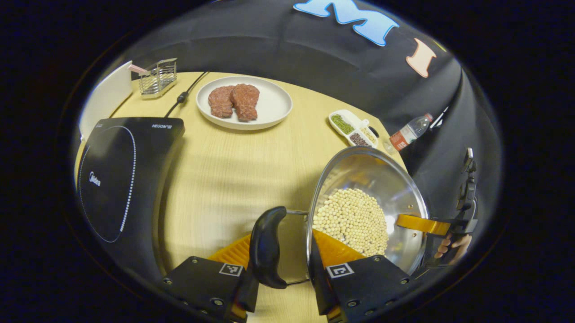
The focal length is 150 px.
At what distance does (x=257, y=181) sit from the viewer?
19.5cm

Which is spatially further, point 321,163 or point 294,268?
point 321,163

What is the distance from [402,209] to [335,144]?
22.8 centimetres

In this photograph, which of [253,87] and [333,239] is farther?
[253,87]

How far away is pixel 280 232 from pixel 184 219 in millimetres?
124

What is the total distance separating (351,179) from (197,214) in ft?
0.78

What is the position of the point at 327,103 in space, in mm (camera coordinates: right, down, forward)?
(132, -225, 420)

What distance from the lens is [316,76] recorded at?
0.40 metres

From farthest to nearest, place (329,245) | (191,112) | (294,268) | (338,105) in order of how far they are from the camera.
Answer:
1. (338,105)
2. (191,112)
3. (294,268)
4. (329,245)

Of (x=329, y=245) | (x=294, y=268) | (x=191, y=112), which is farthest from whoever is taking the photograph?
(x=191, y=112)

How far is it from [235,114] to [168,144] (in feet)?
0.48

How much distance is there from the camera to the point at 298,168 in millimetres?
233

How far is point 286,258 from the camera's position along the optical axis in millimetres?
146

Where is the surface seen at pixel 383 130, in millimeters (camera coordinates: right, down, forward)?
(435, -172, 522)

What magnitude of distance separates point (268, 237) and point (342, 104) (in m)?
0.55

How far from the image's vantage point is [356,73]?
0.37 m

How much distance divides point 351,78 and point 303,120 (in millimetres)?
317

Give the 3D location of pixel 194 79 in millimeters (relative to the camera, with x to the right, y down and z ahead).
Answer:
(-265, -274, 274)

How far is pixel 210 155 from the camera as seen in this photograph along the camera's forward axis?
18.9 centimetres

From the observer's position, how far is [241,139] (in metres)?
0.22

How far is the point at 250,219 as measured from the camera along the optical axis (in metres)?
0.16

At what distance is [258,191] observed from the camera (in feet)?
0.62

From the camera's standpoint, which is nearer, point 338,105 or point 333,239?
point 333,239
